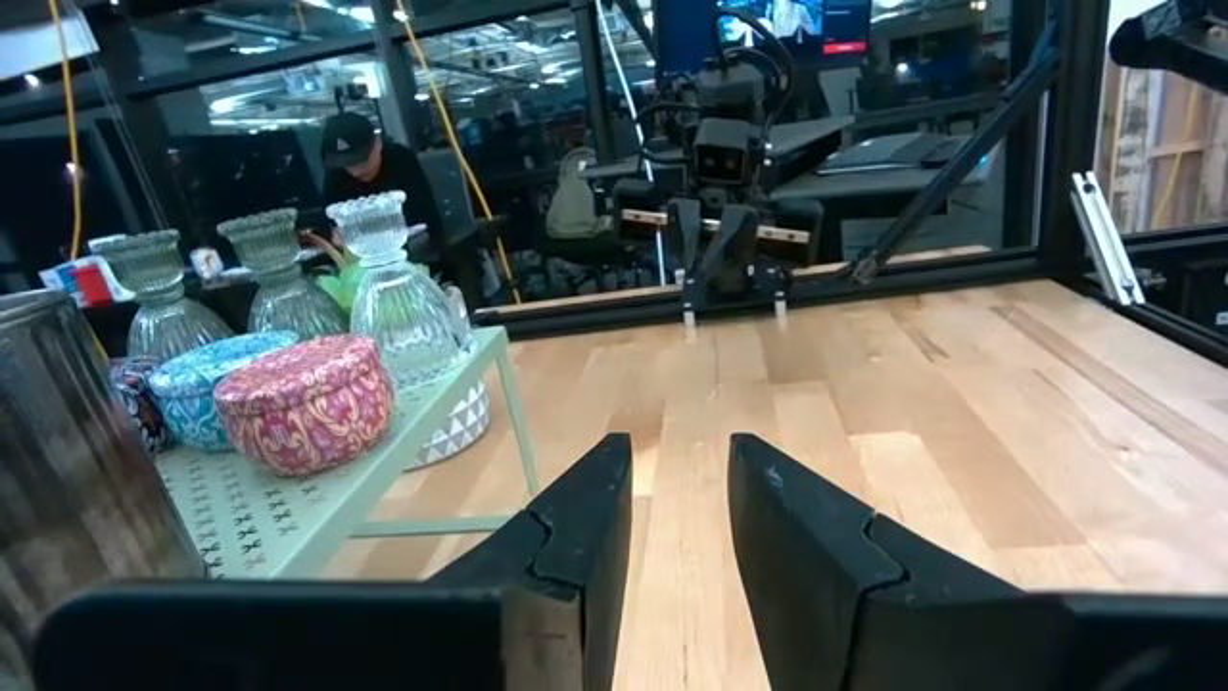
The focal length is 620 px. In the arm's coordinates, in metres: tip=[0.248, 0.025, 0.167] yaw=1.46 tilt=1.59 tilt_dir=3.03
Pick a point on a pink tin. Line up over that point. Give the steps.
Pink tin: at (304, 402)
Going straight down, the gripper lands: below the image
Error right in the image ~ -0.130 m
Error up in the image ~ 0.111 m
Image right, in the arm's axes = (cos(yaw), sin(yaw)) = (cos(1.46), sin(1.46)) = (0.111, 0.994)
Image up, in the arm's axes = (-sin(yaw), cos(yaw)) = (-0.994, 0.111)
Move = error right * image right + error up * image up = -0.130 * (0.111, 0.994) + 0.111 * (-0.994, 0.111) = (-0.125, -0.117) m
Target = tip + move = (0.248, 0.025) + (-0.125, -0.117) = (0.123, -0.092) m
Length of the move = sqrt((-0.125)**2 + (-0.117)**2) = 0.171 m
Lined up before moving (within 0.02 m)? 0.171 >= 0.02, so no
